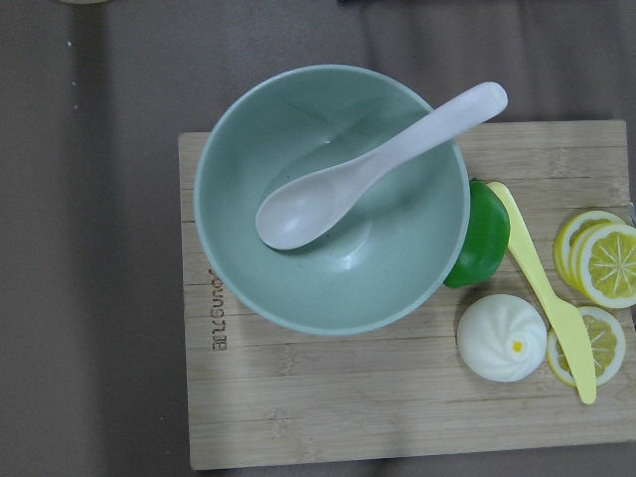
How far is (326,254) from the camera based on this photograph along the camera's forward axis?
27.4cm

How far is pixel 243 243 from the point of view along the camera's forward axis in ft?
0.830

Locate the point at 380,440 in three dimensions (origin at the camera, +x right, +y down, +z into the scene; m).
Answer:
(0.043, 0.145, 0.327)

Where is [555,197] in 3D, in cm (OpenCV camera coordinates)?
(17.3, -2.9, 33.7)

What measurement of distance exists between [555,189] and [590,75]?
96mm

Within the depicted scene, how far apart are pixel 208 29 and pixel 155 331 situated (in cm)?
22.6

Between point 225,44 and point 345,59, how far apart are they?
0.295ft

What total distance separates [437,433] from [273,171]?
22.0 centimetres

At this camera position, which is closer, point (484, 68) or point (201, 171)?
point (201, 171)

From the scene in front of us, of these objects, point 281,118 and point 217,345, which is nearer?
point 281,118

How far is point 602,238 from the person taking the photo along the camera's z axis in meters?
0.322

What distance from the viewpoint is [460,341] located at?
318 millimetres

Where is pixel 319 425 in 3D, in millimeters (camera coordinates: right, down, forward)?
(0, 133, 325)

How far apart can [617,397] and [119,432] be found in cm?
36.4

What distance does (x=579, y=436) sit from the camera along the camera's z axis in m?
0.335

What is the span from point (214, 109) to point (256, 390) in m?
0.205

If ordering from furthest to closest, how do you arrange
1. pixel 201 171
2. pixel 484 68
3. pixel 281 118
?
pixel 484 68 > pixel 281 118 > pixel 201 171

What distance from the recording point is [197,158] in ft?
1.058

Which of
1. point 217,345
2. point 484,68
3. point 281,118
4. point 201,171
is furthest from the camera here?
point 484,68

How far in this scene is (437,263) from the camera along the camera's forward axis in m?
0.229

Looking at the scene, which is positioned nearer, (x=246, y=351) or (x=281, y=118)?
(x=281, y=118)

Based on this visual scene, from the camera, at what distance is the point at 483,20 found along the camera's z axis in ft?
1.142

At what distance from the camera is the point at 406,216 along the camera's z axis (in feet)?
0.873
